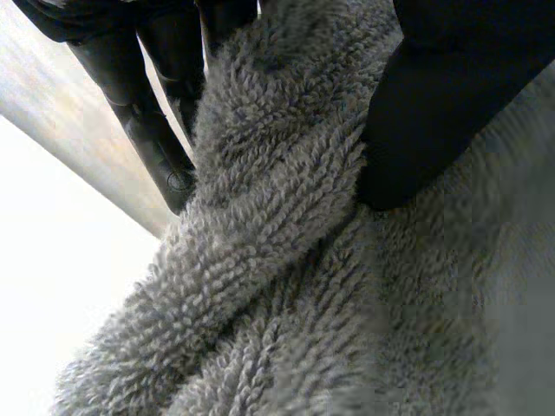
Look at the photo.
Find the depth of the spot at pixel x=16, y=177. 0.493 m
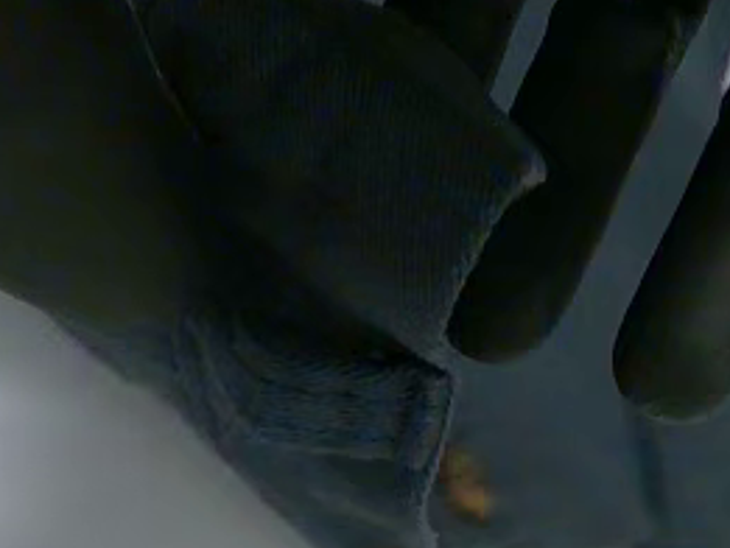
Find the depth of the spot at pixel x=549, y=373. 0.338 m
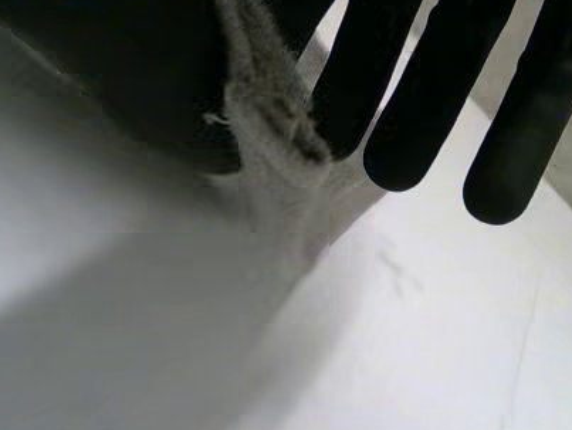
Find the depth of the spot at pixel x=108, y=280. 0.223 m
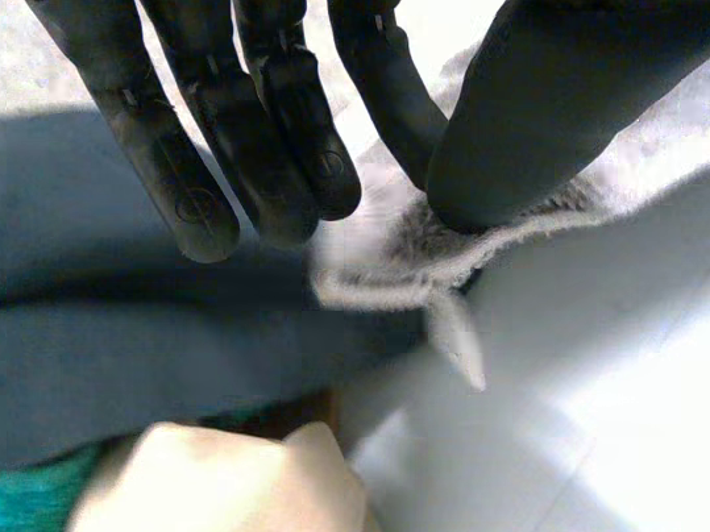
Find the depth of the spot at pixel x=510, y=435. 0.196 m
